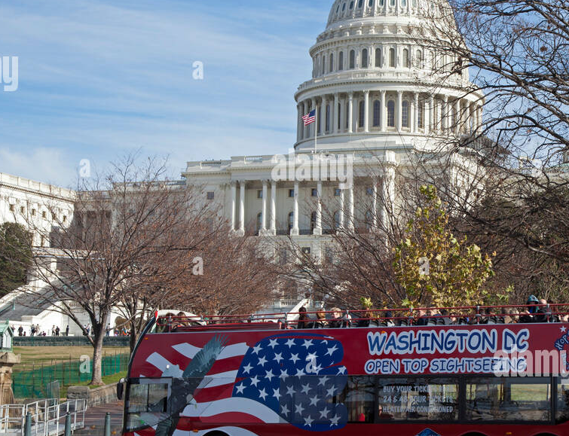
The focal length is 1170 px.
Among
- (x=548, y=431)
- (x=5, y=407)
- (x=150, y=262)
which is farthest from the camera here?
(x=150, y=262)

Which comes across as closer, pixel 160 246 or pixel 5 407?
pixel 5 407

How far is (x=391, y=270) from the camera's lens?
1640 inches

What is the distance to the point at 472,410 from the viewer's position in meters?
21.5

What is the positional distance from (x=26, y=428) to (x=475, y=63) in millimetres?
15204

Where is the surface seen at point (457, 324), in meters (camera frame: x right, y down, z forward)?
(3.27, 2.02, 21.95)

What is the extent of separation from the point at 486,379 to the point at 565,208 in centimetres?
892

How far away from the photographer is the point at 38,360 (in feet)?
210

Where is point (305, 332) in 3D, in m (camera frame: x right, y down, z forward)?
(0.42, 2.26, 23.04)

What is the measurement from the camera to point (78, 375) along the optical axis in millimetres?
50492

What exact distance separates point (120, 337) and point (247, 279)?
1433 cm

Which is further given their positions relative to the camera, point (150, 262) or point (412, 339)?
point (150, 262)

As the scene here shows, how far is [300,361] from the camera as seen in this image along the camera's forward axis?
23018 millimetres

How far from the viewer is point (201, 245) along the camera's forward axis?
61140 mm

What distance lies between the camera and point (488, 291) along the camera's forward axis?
3792 centimetres

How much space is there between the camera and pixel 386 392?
22219 millimetres

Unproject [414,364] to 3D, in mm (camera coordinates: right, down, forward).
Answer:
(2458, 2786, 22107)

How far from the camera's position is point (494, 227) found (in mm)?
29621

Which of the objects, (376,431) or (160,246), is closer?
(376,431)

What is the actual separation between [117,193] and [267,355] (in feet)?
122

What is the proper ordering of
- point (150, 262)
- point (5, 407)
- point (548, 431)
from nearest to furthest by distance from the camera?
point (548, 431)
point (5, 407)
point (150, 262)

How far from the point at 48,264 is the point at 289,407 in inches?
1402

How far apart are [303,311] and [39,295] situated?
3354 centimetres
